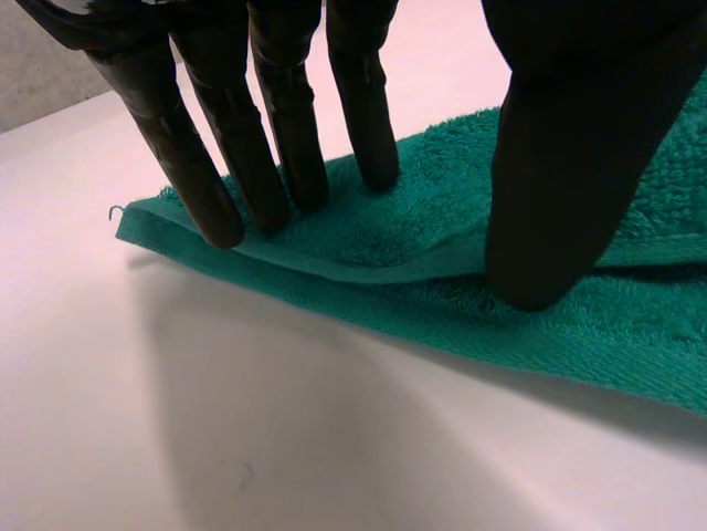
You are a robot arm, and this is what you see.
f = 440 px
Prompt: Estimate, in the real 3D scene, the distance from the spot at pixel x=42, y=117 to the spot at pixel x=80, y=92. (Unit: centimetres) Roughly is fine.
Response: 5cm

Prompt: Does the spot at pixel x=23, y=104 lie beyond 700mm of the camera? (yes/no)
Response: no

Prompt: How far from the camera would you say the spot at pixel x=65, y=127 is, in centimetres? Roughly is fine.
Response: 43cm

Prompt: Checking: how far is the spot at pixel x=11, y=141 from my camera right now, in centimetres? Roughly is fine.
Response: 44cm

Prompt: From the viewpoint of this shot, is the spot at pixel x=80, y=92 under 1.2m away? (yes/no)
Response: yes

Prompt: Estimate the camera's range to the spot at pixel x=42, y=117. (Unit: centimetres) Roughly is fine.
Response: 49cm

